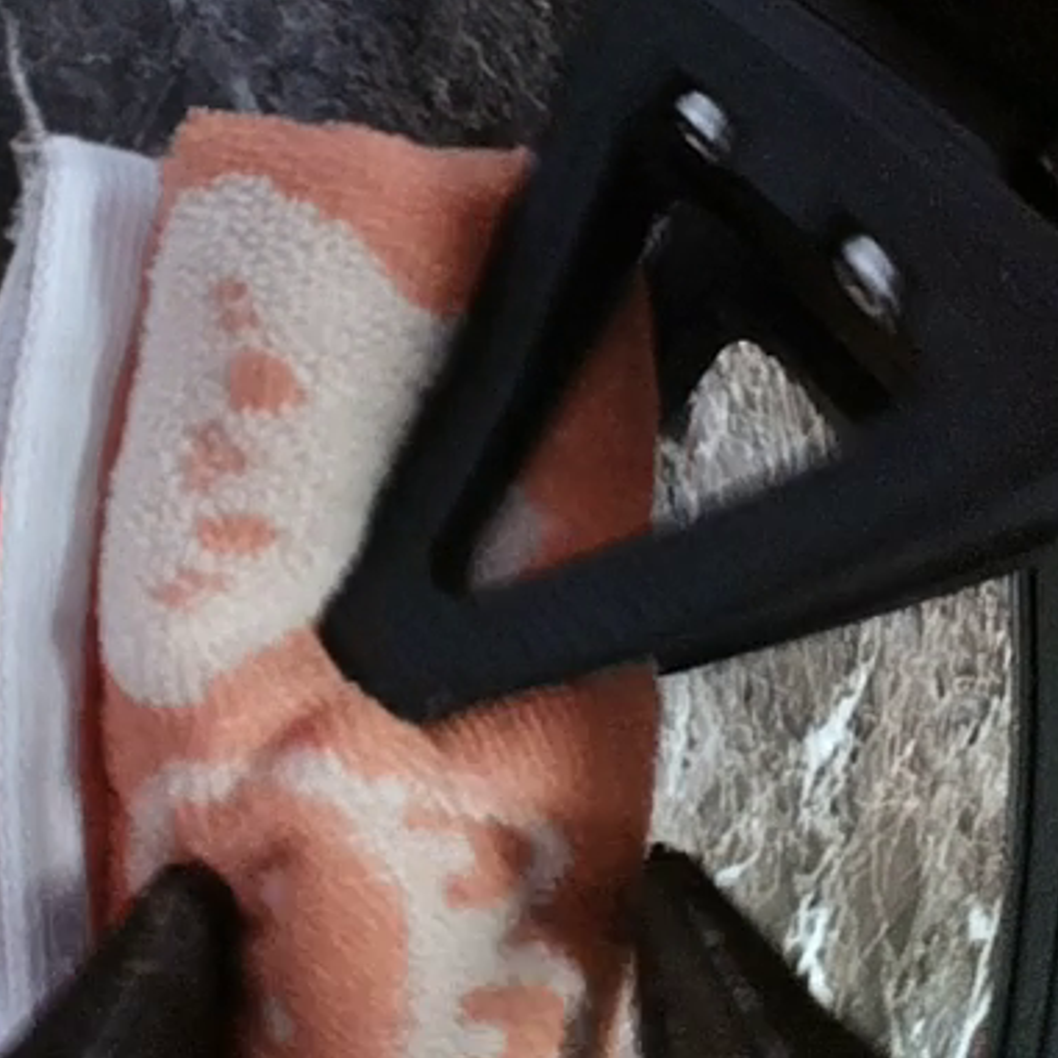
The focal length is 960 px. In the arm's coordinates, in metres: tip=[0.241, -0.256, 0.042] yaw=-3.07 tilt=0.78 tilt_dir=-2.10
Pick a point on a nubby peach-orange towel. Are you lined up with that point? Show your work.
Nubby peach-orange towel: pixel (434, 876)
Where the gripper would land if it went straight down: (430, 906)
Offset right in the picture ≈ -0.008 m
Offset up in the picture ≈ 0.009 m
Picture right, in the arm's axes = (cos(yaw), sin(yaw)) = (cos(-3.07), sin(-3.07)) = (-0.997, -0.072)
Picture up, in the arm's axes = (-sin(yaw), cos(yaw)) = (0.072, -0.997)
Move = offset right * picture right + offset up * picture up = -0.008 * (-0.997, -0.072) + 0.009 * (0.072, -0.997) = (0.009, -0.008) m
Target = tip + move = (0.241, -0.256) + (0.009, -0.008) = (0.250, -0.264) m
Length of the move = sqrt(0.009^2 + (-0.008)^2) = 0.012 m
Lined up (within 0.02 m)? 0.012 < 0.02, so yes
